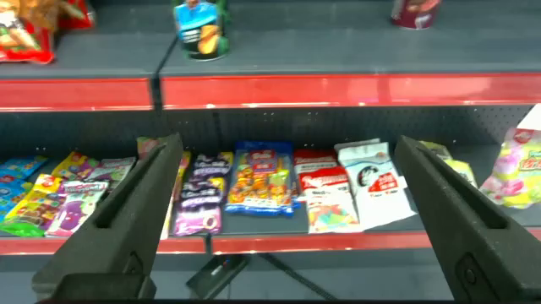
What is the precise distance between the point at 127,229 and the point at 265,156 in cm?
67.7

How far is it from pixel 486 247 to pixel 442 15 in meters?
0.572

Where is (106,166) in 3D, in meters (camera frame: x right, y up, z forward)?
(-0.456, -0.024, 0.778)

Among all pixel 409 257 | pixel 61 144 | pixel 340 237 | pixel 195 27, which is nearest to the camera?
pixel 195 27

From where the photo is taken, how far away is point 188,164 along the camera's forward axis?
76.9 cm

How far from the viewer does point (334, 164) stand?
0.736m

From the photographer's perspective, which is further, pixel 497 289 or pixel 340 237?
pixel 340 237

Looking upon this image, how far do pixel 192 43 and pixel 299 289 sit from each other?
85.6cm

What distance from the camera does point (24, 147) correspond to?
817 millimetres

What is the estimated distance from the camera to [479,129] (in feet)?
2.682

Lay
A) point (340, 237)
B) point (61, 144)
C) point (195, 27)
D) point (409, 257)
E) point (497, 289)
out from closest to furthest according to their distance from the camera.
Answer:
point (497, 289)
point (195, 27)
point (340, 237)
point (61, 144)
point (409, 257)

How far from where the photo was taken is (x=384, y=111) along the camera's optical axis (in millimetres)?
758

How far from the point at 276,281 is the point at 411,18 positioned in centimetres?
85.3

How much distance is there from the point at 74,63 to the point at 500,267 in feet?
1.565

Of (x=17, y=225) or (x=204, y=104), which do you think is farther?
(x=17, y=225)

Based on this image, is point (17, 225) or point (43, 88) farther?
point (17, 225)

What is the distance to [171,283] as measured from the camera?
2.997ft

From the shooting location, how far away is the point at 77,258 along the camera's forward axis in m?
0.067

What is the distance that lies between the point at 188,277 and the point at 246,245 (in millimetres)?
403

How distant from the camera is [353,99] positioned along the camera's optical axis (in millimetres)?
354

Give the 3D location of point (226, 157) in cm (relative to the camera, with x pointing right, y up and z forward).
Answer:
(-11.7, 0.2, 77.3)

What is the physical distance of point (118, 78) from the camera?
350 mm

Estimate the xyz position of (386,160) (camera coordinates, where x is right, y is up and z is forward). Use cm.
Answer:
(31.3, -0.5, 73.7)
